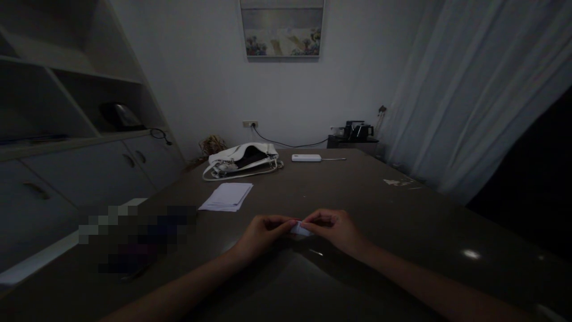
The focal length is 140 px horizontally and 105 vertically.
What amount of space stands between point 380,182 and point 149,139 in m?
1.541

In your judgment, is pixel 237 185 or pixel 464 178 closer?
pixel 237 185

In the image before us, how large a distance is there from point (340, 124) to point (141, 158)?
176.7 cm

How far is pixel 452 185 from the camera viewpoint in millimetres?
789

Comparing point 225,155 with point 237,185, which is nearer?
point 237,185

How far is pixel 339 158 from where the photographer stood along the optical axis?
76.9 cm

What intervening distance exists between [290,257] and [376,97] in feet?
5.843

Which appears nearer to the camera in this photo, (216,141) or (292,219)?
(292,219)

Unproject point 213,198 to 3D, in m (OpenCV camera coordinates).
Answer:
(-0.221, 0.141, 0.417)

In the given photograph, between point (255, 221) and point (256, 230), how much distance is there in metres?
0.019

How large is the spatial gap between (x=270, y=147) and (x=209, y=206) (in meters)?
0.415

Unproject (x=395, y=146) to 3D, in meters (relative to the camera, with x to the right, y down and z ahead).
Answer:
(1.058, -0.208, 1.422)

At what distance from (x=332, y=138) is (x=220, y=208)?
1.392 m

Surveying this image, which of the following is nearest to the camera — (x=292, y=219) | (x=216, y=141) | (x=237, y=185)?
(x=292, y=219)

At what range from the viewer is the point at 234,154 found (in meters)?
0.642

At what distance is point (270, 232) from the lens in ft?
0.824

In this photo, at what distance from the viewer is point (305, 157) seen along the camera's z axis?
2.353ft

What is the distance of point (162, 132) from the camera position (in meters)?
1.112

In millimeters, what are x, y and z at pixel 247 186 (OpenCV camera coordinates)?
(-142, 109, 485)

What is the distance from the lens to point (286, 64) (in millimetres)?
1235

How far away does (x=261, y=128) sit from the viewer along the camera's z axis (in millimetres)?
1539

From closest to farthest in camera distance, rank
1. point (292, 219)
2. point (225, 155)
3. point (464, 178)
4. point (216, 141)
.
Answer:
point (292, 219) → point (225, 155) → point (464, 178) → point (216, 141)

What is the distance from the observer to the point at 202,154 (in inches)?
59.64
